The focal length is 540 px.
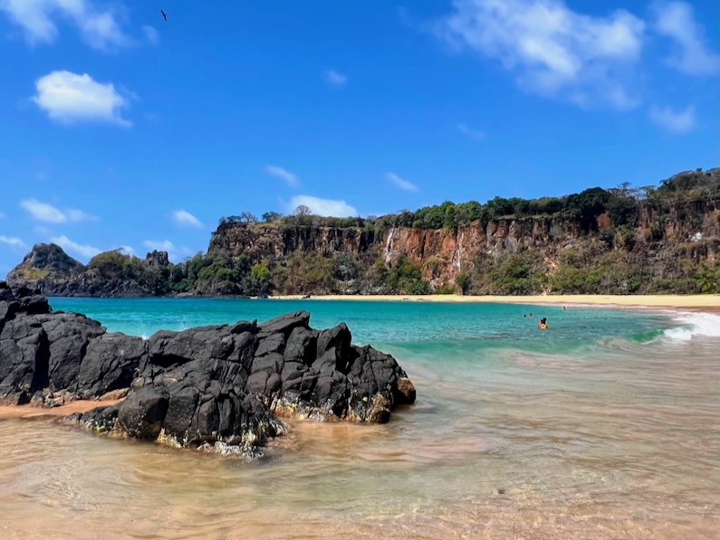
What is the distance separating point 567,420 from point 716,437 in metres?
2.28

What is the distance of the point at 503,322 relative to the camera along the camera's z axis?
40031 mm

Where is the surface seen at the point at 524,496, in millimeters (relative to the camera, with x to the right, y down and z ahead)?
(1826, 2508, 5961)

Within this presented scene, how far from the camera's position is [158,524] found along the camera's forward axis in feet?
17.1

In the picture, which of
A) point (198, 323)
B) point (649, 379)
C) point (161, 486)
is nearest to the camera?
point (161, 486)

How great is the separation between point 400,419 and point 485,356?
1014cm

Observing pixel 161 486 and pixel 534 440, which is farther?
pixel 534 440

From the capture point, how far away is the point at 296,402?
10359 millimetres

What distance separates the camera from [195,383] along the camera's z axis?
8469mm

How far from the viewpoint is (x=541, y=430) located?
9047 mm

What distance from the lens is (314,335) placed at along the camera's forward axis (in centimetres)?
1245

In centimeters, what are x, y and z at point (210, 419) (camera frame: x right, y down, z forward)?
(-215, 215, 775)

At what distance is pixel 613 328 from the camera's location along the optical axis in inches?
1282

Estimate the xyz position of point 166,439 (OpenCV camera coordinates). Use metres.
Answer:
(-2.84, 2.48, 7.89)

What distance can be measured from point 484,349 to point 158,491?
17.1m

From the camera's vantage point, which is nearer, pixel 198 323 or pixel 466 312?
pixel 198 323

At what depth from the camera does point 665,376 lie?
1453 cm

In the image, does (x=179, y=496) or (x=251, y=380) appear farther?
(x=251, y=380)

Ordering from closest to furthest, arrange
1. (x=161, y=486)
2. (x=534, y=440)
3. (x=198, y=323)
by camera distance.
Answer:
(x=161, y=486) < (x=534, y=440) < (x=198, y=323)

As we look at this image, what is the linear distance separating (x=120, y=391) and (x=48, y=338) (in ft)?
7.81

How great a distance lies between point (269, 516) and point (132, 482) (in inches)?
79.7

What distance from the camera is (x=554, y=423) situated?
31.2 feet

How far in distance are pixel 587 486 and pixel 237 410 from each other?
4833 mm
